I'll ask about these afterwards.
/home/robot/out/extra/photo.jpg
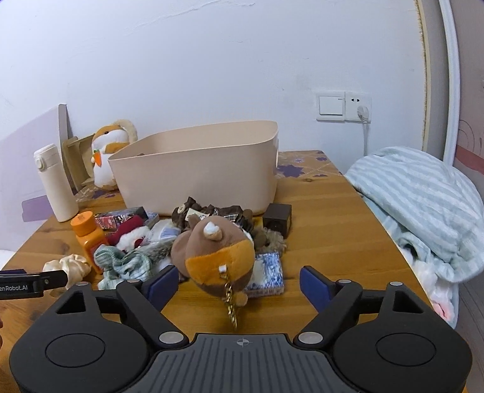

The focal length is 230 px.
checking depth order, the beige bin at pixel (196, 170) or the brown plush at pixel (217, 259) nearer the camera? brown plush
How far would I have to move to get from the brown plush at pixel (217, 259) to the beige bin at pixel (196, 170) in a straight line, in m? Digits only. 0.180
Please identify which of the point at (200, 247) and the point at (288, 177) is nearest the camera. point at (200, 247)
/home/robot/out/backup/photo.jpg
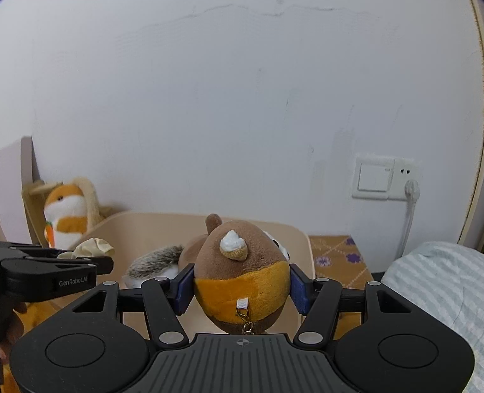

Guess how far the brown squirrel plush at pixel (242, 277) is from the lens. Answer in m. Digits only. 0.102
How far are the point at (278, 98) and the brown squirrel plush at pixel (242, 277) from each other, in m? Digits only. 0.360
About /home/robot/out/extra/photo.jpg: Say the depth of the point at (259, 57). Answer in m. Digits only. 0.551
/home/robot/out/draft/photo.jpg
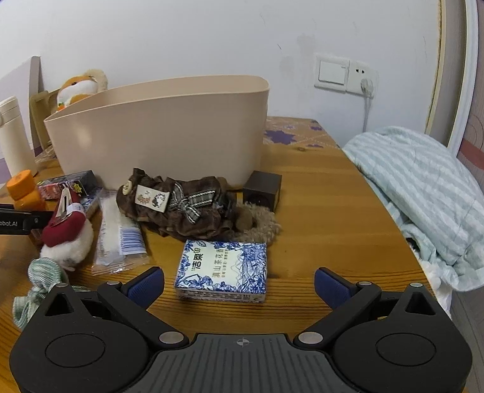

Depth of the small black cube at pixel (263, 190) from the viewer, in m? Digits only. 0.227
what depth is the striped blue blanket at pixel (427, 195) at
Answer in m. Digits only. 0.288
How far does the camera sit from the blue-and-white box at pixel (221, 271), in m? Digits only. 0.159
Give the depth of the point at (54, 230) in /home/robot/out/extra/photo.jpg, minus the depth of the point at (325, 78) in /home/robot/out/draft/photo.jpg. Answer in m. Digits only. -0.095
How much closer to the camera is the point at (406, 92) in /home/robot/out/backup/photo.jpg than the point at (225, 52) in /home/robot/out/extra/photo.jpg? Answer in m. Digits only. 0.198
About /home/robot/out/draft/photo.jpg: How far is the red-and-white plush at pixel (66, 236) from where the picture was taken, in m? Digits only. 0.157
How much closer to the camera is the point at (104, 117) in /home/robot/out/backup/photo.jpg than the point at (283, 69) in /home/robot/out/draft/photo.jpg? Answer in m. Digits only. 0.089
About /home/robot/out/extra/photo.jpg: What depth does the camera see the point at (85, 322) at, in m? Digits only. 0.053
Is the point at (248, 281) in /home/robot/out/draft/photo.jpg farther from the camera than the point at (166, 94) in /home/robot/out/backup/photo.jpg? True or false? false
